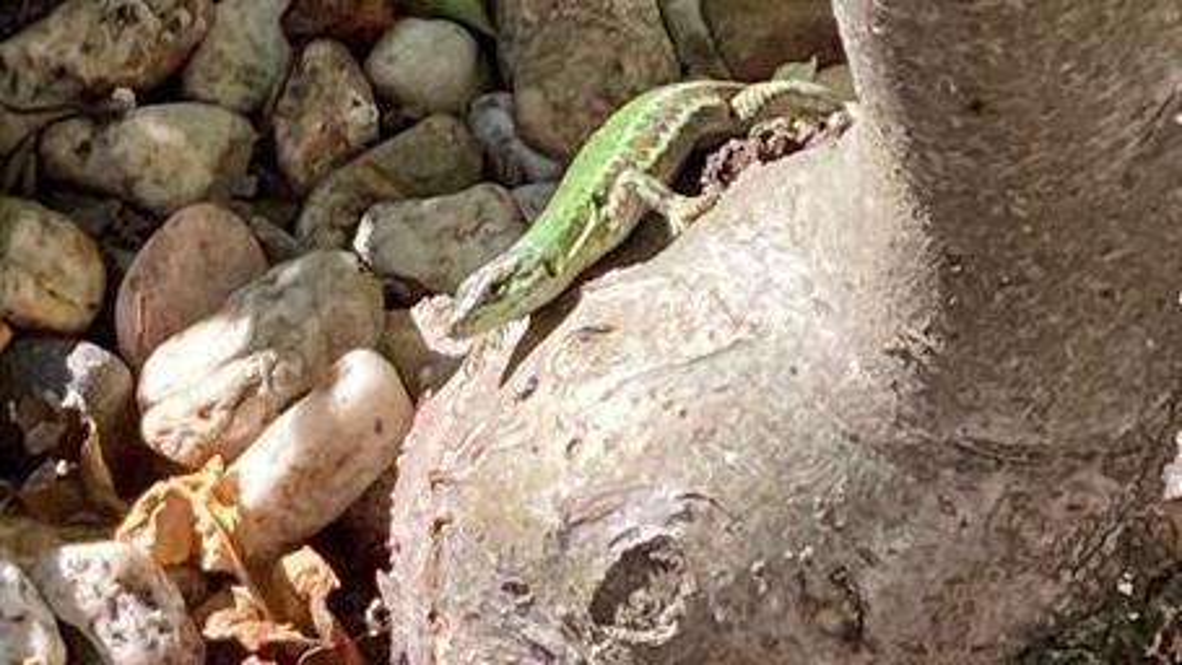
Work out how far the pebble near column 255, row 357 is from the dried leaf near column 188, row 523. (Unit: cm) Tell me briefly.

Around 3.4 cm, point to point.

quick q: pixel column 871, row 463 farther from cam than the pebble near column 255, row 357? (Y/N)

N

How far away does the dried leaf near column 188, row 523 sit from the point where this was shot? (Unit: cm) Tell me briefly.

About 70.0 cm.

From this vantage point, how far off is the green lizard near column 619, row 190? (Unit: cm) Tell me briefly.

Somewhere near 58.5 cm.

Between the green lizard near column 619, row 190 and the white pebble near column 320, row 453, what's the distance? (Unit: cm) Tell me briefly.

About 12.2 cm, straight-line.

